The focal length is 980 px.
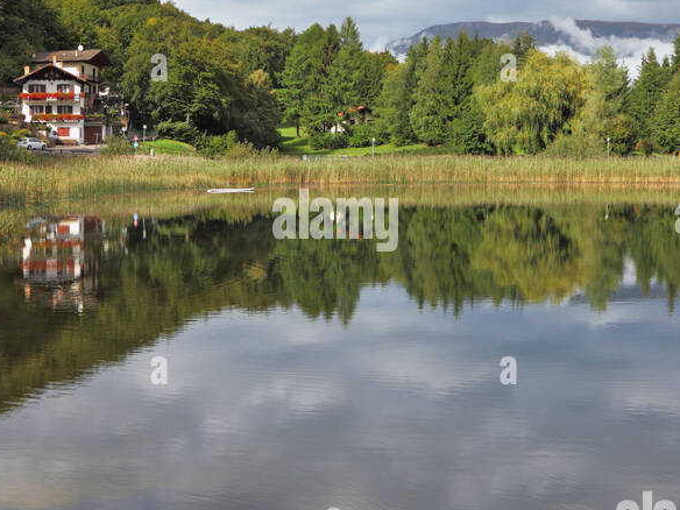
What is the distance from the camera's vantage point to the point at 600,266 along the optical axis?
25.0 m

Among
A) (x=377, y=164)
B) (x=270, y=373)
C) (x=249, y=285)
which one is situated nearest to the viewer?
(x=270, y=373)

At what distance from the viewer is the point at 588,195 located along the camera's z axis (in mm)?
57437

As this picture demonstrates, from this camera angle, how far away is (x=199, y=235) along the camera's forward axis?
3406 centimetres

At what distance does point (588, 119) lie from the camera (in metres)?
77.3

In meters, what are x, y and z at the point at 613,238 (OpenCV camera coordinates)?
(8.94, -0.54, 32.28)

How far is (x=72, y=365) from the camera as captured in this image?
1378cm

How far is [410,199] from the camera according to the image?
177ft

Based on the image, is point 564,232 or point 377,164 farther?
point 377,164

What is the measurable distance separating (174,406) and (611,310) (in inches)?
393

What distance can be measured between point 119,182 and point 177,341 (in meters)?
40.6

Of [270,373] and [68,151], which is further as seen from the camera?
[68,151]

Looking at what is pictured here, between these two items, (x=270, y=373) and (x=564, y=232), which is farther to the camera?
(x=564, y=232)

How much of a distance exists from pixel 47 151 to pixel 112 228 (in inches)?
1547

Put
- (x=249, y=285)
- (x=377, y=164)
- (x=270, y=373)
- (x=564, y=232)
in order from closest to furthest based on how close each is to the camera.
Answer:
(x=270, y=373)
(x=249, y=285)
(x=564, y=232)
(x=377, y=164)

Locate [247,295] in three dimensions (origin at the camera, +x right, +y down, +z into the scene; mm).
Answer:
(-1951, 852, 20649)

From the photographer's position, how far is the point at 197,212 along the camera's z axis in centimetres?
4524

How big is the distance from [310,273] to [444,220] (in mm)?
16515

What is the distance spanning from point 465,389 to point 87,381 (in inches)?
193

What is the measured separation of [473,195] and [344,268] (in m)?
33.9

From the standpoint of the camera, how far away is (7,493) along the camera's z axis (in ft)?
27.9

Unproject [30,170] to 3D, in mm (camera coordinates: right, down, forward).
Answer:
(-14918, -4054, 47426)

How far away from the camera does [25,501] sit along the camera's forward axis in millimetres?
8297
